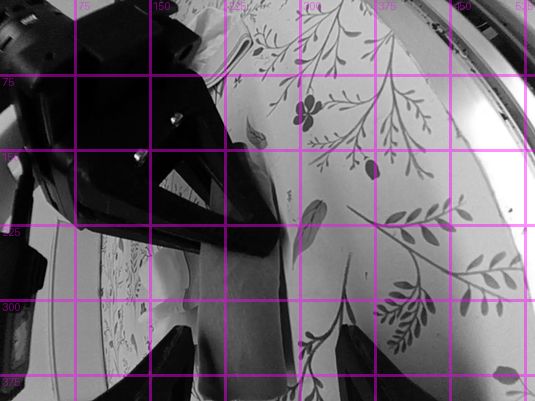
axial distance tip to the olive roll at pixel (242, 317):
1 cm.
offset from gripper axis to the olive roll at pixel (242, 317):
Left: 1 cm, up: 0 cm.
